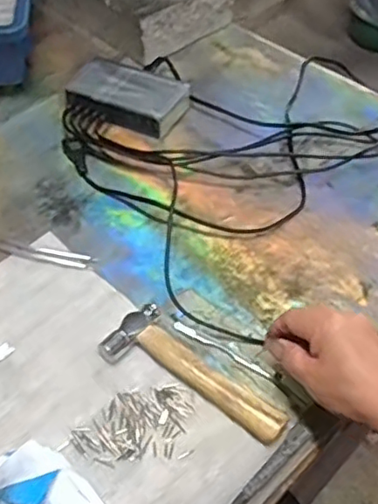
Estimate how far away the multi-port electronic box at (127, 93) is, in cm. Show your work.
Edges: (73, 77), (183, 115)
Actual size ≈ 13.2 cm
Size in pixels = √((183 - 73)² + (115 - 77)²) = 116 px
Focal length ≈ 610 px
Depth = focal length · actual size / size in pixels = 610 · 13.2 / 116 = 69.4 cm
